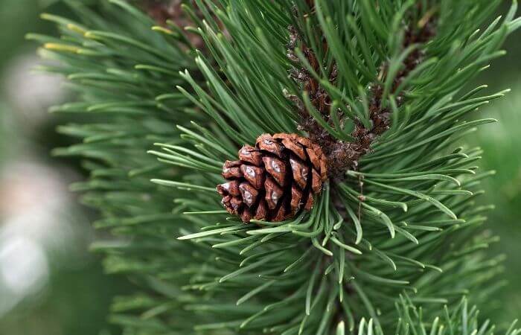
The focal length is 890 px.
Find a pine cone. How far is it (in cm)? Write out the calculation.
Position in the image: (273, 178)
Edge pixels: (222, 201), (324, 155)
Apparent size = √((324 - 222)² + (201 - 155)²) = 112 px
Actual size ≈ 4.0 cm
Distance from the camera = focal length · actual size / apparent size = 890 · 4.0 / 112 = 31.8 cm
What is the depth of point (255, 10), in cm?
32.0
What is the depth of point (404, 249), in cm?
38.4
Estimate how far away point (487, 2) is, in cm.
29.4
